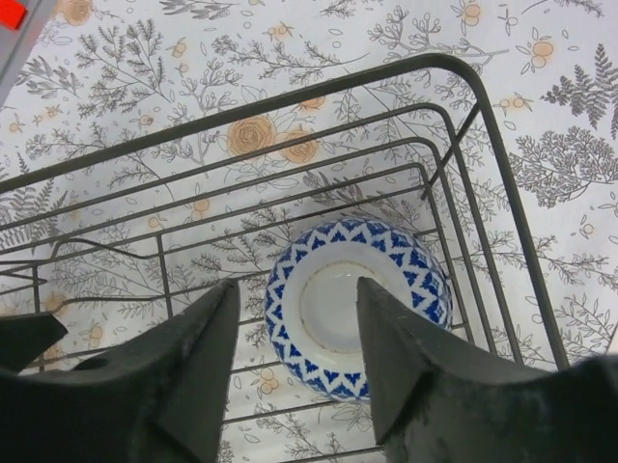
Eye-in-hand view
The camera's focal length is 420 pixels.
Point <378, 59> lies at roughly 12.6 in from the camera.
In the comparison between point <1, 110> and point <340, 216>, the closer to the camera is point <340, 216>.
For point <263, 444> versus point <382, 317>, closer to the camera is point <382, 317>.
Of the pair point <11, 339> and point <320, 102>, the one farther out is point <320, 102>.
